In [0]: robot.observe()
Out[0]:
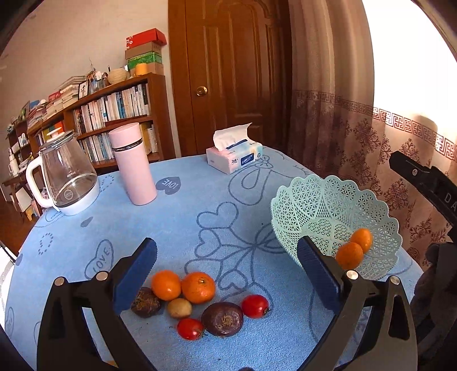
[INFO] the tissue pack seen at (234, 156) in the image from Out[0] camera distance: 0.41m
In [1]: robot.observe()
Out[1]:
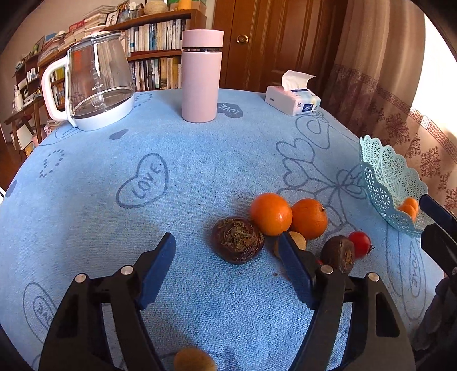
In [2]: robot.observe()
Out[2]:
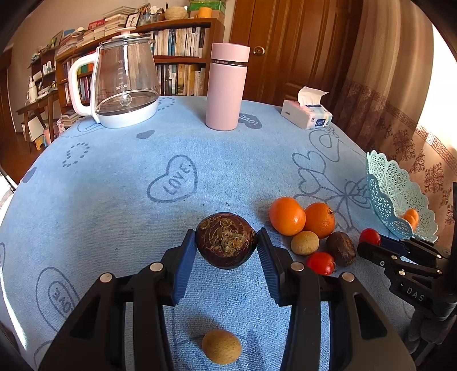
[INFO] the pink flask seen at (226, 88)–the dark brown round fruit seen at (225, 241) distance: 0.25m
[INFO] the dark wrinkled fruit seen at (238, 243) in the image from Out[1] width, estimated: 0.04m
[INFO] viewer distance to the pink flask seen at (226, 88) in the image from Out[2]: 0.26m
